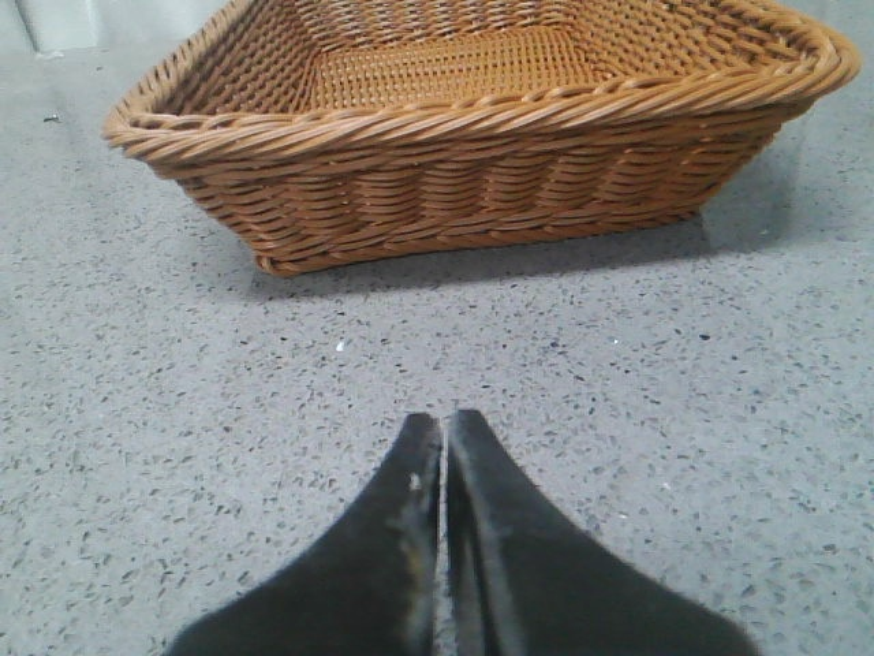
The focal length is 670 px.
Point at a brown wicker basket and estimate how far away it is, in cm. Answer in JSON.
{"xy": [478, 152], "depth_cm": 20.7}
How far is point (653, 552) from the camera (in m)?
0.150
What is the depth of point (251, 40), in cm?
36.6
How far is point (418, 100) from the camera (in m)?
0.379
